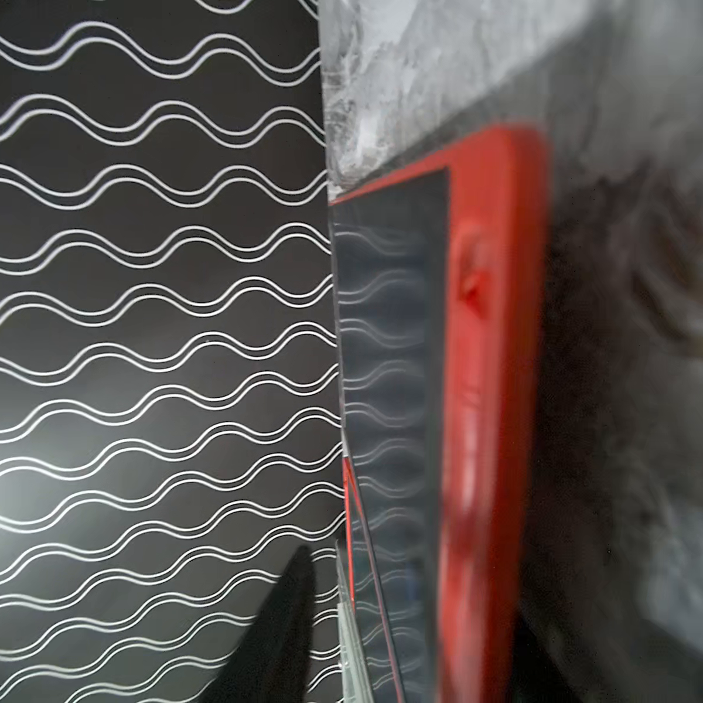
Query: How far left/right must the TCP travel to sit in line with the separate red tablet in centimeters? A rough figure will do.
Result: 1 cm right
